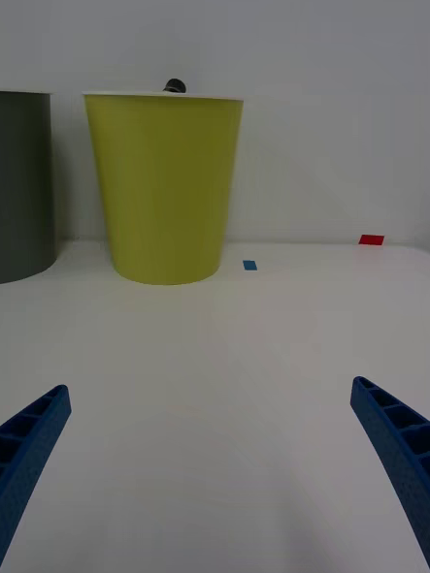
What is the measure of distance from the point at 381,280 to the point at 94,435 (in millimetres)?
447

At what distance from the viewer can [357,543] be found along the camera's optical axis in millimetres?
215

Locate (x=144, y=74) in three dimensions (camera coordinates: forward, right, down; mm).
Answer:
(547, -103, -310)

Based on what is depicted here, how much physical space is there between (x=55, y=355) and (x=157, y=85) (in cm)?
41.8

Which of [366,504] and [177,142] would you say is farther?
[177,142]

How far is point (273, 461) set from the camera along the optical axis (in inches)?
10.29

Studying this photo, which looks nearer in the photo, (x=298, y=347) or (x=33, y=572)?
(x=33, y=572)

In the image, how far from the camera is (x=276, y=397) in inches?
12.63

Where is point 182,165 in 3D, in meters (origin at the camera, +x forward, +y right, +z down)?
(0.432, -0.037, -0.138)

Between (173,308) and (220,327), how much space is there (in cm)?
6.7

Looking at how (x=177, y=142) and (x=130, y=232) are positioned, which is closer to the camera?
(x=177, y=142)

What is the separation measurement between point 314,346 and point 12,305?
34.2cm

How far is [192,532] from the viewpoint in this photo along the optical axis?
0.708 ft

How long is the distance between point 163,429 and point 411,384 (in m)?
0.223

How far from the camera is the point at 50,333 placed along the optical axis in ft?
1.282

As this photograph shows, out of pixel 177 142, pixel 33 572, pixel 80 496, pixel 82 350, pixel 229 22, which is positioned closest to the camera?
pixel 33 572

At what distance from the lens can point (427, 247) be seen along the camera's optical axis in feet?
2.338

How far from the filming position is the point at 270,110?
58.3 centimetres

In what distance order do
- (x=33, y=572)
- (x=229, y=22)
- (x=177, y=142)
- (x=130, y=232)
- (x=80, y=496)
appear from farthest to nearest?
(x=229, y=22) > (x=130, y=232) > (x=177, y=142) > (x=80, y=496) > (x=33, y=572)

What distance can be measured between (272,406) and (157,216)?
0.860ft

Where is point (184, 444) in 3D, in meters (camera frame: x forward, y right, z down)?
(0.271, -0.021, 0.113)

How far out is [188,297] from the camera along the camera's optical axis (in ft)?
1.567

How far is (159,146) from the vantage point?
1.366 feet
